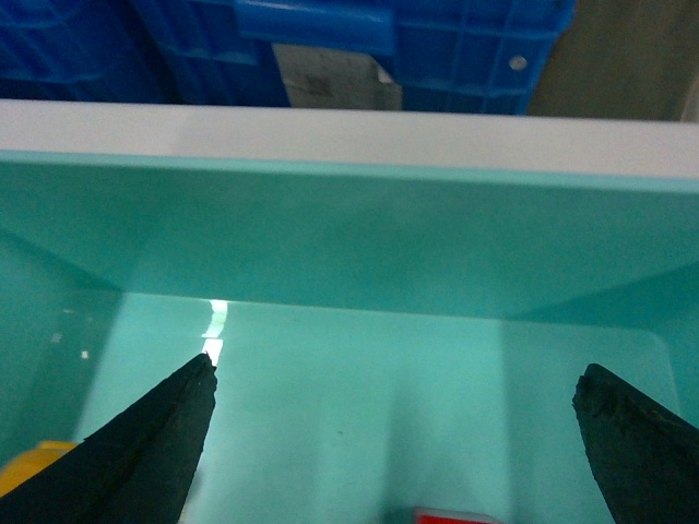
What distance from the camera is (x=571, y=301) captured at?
0.192 m

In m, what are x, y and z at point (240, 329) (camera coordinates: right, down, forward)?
(-0.057, 0.028, 0.217)

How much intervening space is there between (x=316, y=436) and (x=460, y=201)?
122mm

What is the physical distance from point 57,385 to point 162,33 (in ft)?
0.873

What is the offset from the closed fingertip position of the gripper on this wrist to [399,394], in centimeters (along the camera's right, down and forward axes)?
(1.1, 3.3, 9.9)

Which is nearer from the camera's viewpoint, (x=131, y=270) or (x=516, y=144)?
(x=131, y=270)

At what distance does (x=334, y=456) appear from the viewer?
19.0 cm

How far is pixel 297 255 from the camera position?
17.8 cm

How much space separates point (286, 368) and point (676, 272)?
166mm

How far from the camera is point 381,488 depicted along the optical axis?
0.184 meters

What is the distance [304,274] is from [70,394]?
0.422 feet

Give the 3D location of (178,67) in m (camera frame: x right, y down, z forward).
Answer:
(-0.146, -0.170, 0.359)

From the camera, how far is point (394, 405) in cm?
19.8

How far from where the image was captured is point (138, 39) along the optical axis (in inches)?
13.87

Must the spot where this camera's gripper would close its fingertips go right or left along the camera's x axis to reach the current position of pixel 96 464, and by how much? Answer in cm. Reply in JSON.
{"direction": "left", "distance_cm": 4.8}

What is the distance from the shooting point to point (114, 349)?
0.713 ft

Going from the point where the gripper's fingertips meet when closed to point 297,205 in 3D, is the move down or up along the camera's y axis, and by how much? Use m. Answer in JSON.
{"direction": "up", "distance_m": 0.045}

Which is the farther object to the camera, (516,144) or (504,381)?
(516,144)

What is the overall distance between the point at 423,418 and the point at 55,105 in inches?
12.35

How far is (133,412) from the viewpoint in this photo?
78 millimetres

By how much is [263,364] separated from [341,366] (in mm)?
37

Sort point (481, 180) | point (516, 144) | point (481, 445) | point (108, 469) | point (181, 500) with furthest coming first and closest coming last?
point (516, 144) > point (481, 445) > point (481, 180) > point (181, 500) > point (108, 469)

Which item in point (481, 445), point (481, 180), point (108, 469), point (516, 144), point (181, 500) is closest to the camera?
point (108, 469)

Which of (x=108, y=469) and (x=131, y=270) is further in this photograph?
(x=131, y=270)

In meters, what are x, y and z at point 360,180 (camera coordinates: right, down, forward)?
(0.002, -0.028, 0.132)

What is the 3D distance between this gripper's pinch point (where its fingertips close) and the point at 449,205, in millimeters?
61

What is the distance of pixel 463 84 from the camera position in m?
0.311
